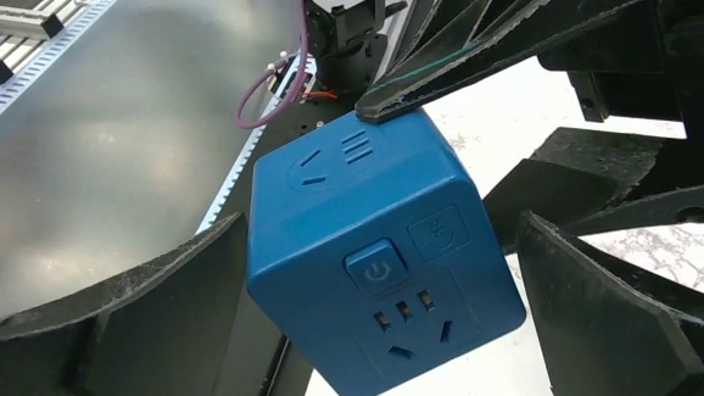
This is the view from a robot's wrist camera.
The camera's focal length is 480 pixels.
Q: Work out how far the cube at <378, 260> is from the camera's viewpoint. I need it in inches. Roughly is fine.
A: 4in.
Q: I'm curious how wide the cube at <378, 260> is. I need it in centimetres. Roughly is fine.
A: 6cm.
